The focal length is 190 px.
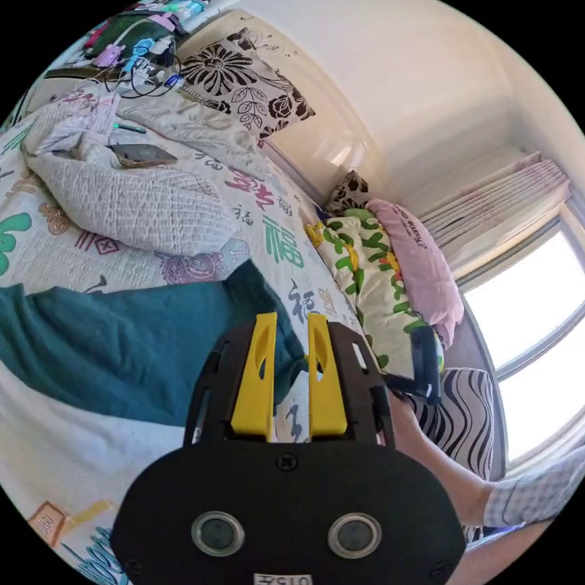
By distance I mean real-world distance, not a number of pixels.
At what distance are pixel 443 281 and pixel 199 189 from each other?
89.0cm

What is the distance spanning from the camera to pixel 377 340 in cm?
62.1

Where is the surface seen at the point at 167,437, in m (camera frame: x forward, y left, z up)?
(0.106, 0.102, -0.113)

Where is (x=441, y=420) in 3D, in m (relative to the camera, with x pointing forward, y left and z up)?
(0.494, -0.575, -0.473)

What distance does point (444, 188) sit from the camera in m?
1.076

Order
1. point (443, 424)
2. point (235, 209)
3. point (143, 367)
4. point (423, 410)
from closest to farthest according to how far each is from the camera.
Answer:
point (143, 367), point (235, 209), point (443, 424), point (423, 410)

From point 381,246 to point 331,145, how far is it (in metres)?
0.687

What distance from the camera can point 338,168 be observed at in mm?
1056

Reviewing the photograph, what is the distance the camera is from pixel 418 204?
1195mm

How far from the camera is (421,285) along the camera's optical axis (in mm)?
691

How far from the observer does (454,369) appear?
597mm

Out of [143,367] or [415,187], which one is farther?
[415,187]

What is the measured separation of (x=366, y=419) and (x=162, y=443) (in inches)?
6.16

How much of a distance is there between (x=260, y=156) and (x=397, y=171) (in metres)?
1.164

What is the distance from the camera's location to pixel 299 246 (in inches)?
20.20

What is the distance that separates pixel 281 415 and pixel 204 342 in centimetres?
12.7

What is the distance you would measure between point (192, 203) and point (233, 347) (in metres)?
0.187

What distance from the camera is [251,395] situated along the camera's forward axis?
0.068 m

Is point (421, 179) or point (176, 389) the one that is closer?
point (176, 389)

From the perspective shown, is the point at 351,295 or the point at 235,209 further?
the point at 351,295

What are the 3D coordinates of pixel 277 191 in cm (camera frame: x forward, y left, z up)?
(60.3, 5.1, 34.2)

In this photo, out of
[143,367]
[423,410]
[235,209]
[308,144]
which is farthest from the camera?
[308,144]

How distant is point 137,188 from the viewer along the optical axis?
139 millimetres
